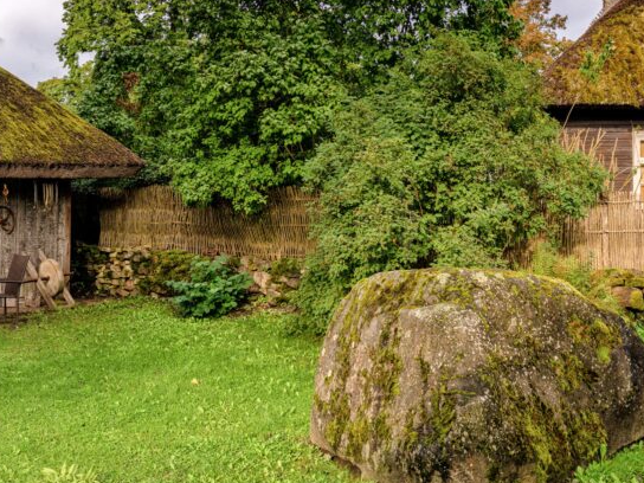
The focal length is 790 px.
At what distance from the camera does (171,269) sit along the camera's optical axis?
14825 millimetres

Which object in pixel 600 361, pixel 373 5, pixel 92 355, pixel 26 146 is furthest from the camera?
pixel 373 5

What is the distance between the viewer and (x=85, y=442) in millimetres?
6570

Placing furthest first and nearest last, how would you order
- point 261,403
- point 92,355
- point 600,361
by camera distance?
point 92,355 > point 261,403 > point 600,361

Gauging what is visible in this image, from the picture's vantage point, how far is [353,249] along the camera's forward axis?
9.78m

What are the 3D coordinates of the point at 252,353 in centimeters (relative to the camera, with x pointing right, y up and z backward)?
(-88, -141, -1000)

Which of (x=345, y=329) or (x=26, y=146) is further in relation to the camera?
(x=26, y=146)

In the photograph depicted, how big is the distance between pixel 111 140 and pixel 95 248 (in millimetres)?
2421

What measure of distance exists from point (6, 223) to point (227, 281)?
4.30 m

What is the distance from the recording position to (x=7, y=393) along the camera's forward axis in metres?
8.16

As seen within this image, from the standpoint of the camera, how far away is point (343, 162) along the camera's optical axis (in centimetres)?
1065

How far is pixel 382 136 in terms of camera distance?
10.5 metres

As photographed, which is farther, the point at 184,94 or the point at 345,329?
the point at 184,94

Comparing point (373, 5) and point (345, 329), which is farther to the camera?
point (373, 5)

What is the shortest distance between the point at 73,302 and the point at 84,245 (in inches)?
82.4

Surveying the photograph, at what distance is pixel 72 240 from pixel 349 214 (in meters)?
8.60

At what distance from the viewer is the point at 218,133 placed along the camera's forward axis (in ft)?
44.9

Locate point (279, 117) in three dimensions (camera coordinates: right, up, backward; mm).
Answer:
(-691, 2025, -12904)

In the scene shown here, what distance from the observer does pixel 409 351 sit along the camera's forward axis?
553cm

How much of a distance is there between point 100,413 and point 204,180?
22.2 feet

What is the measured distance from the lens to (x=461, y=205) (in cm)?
989

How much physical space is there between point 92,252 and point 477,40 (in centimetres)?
863

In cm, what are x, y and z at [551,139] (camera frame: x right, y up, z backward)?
(307, 140, -1122)
